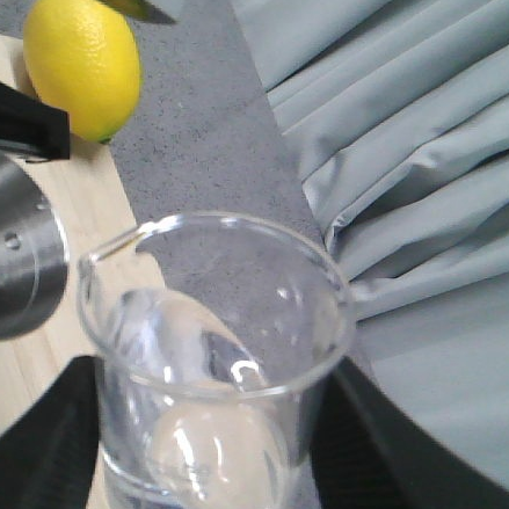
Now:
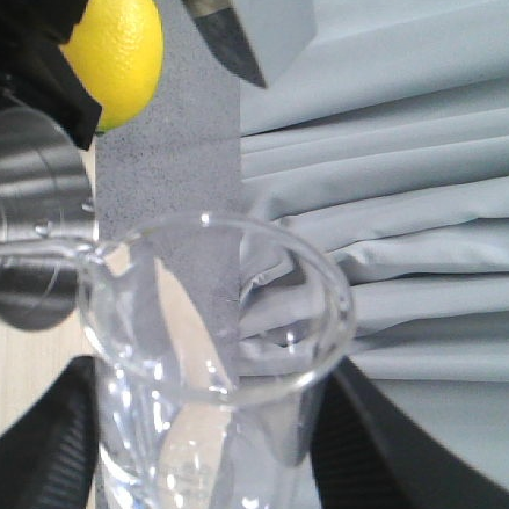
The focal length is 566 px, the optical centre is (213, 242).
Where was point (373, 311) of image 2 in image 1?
[461, 210]
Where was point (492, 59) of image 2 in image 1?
out of view
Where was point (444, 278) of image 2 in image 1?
out of view
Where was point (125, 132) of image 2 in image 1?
[141, 132]
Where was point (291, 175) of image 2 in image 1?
[328, 109]
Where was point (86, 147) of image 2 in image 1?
[66, 156]
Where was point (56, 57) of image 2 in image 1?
out of view
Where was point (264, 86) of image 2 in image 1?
[170, 20]
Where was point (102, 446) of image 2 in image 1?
moved
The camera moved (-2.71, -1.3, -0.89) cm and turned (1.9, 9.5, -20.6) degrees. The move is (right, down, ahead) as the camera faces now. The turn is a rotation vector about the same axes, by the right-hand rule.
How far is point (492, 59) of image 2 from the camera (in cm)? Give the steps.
In image 1: out of view, so can't triangulate
Depth: about 59.9 cm
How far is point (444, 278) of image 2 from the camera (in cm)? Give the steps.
In image 1: out of view, so can't triangulate
Depth: about 57.1 cm
